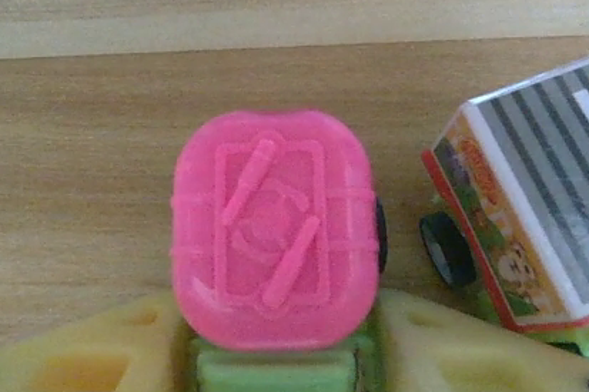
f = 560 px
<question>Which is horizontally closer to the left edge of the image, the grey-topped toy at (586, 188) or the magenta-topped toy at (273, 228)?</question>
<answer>The magenta-topped toy.</answer>
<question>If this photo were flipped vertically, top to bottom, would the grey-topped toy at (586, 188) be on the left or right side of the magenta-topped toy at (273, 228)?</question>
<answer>Right.</answer>
